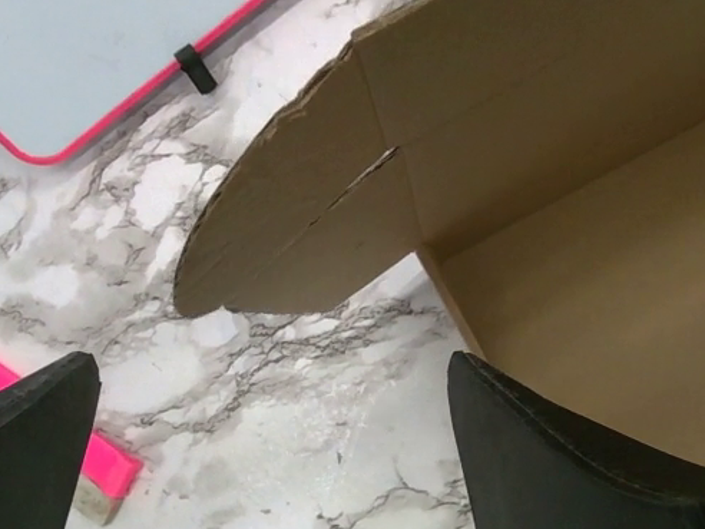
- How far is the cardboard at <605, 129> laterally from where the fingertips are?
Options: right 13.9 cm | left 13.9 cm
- right 13.9 cm
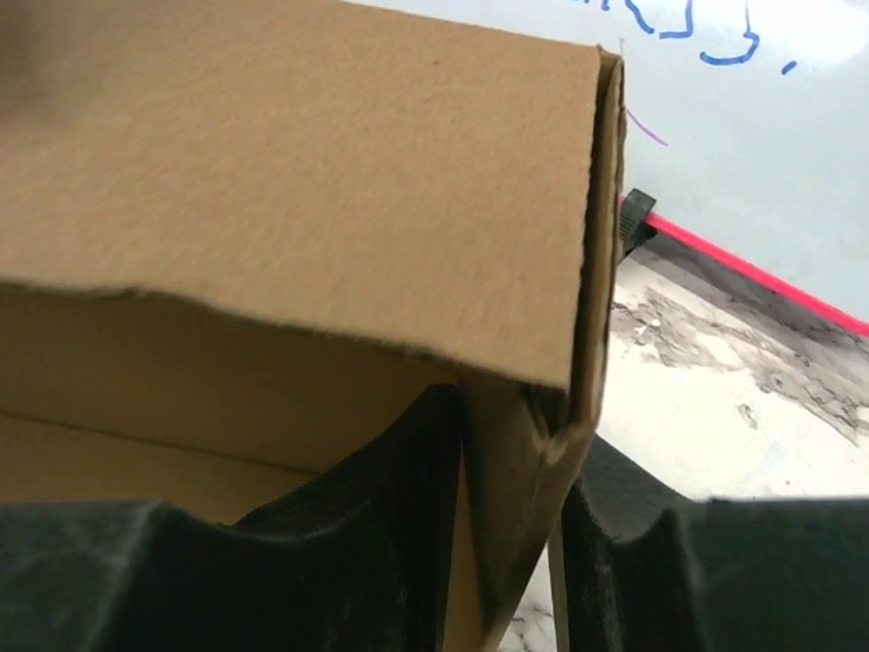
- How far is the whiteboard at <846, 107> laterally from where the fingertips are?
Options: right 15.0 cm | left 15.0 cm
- right 15.0 cm
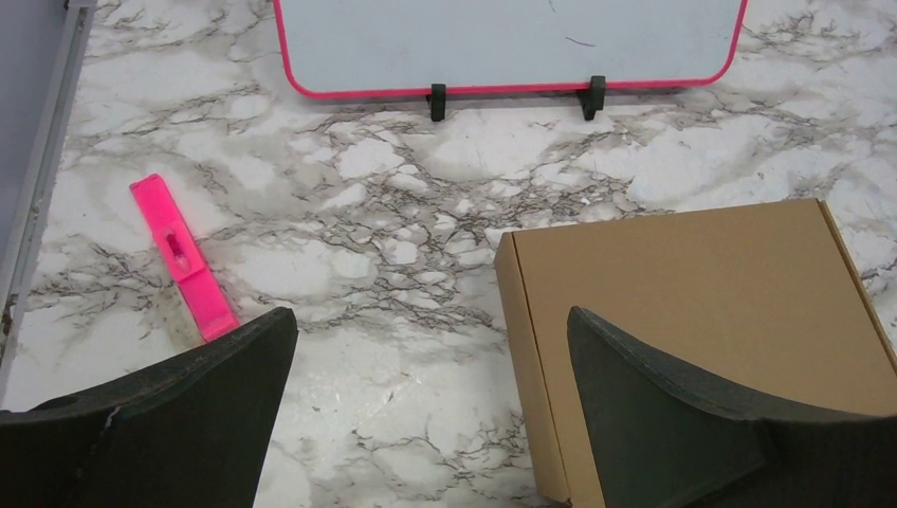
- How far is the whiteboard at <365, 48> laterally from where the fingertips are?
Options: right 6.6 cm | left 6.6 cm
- left 6.6 cm
